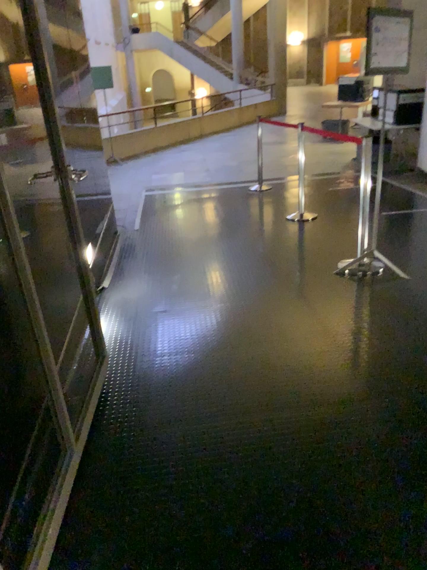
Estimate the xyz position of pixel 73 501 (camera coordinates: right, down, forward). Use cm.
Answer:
(-52, 83, 176)

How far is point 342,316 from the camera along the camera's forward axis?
2.98m

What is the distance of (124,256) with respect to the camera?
426 cm

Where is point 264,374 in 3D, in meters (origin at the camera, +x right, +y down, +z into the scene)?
(0.27, 0.50, 2.46)

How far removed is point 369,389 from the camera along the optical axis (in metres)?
2.27

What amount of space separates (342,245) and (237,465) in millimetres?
2640

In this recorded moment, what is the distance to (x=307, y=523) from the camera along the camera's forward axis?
1.61 meters

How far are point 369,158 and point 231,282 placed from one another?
137 cm

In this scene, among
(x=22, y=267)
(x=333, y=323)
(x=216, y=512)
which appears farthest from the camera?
(x=333, y=323)

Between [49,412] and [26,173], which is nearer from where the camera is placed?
[26,173]

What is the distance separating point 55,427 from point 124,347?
3.61ft

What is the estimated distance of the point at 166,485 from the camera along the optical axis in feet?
5.96

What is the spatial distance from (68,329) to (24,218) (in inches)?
23.2

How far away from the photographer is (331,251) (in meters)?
3.98

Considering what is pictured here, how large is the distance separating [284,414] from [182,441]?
0.48m

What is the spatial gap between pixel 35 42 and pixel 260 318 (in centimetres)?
196

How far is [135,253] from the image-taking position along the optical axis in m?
4.26

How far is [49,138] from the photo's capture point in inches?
77.4

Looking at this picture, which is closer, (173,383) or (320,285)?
(173,383)

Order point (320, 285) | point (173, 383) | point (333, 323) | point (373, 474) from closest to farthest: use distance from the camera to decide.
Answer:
point (373, 474)
point (173, 383)
point (333, 323)
point (320, 285)

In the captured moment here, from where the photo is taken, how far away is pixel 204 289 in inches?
138

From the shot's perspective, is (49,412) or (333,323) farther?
(333,323)

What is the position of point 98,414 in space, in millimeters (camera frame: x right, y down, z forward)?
(-547, 645, 2244)
